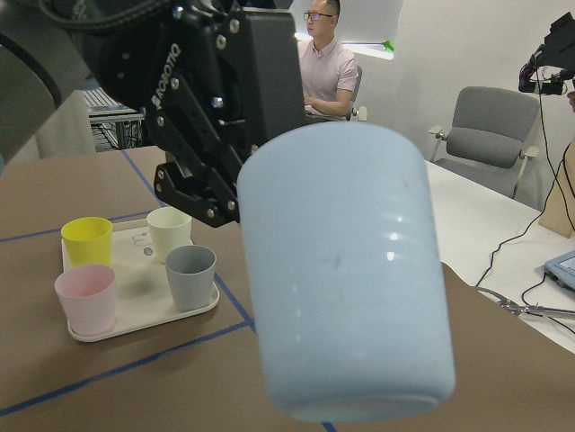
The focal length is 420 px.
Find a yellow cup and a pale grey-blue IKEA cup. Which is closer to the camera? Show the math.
Yellow cup: pixel (86, 236), depth: about 70.0 cm
Pale grey-blue IKEA cup: pixel (348, 288), depth: about 12.1 cm
Comparison: 12.1 < 70.0
Answer: pale grey-blue IKEA cup
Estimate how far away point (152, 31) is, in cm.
20.1
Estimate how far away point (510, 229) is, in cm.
119.4
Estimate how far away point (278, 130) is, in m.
0.181
